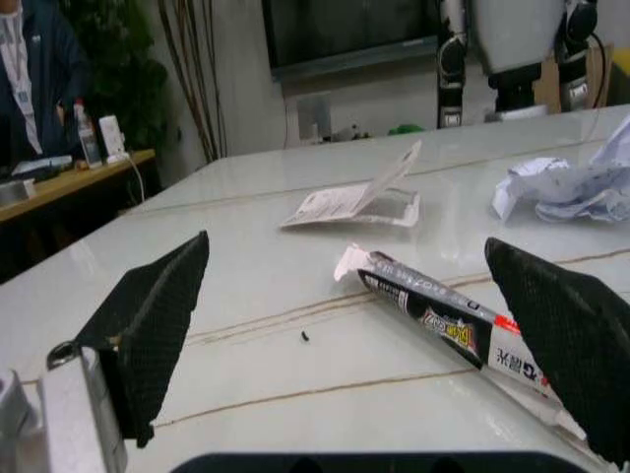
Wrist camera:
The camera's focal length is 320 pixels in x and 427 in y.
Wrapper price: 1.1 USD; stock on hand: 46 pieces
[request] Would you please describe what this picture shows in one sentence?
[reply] Two dark gripper fingers frame a glossy white table with thin brown veins, on which lie a printed black wrapper, a folded piece of card and some crumpled paper, with a person and a plant in the background.
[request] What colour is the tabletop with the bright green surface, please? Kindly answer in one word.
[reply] White
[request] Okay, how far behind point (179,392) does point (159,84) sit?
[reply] Depth difference is 2.18 m.
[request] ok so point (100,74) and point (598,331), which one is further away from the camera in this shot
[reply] The more distant is point (100,74).
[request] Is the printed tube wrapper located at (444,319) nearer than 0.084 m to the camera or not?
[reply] No
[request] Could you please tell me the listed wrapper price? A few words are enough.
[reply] 1.1 USD
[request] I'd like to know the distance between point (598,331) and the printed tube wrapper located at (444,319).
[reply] Just about 0.14 m.
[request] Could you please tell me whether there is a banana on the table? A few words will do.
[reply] No, there isn't.
